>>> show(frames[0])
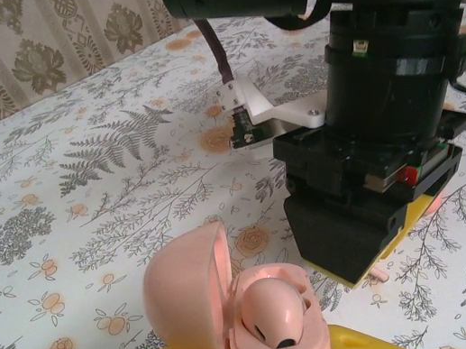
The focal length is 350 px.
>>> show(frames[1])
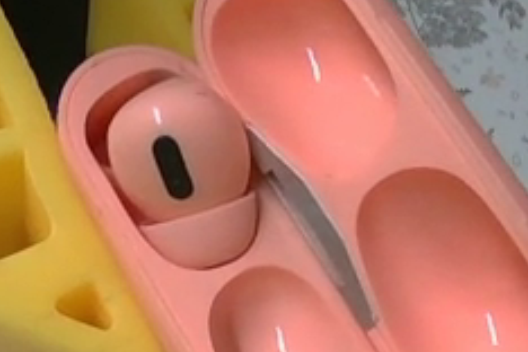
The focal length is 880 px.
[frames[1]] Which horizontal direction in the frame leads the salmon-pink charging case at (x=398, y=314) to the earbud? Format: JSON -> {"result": "left"}
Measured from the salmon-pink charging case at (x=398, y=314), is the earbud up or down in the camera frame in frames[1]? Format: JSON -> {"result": "up"}
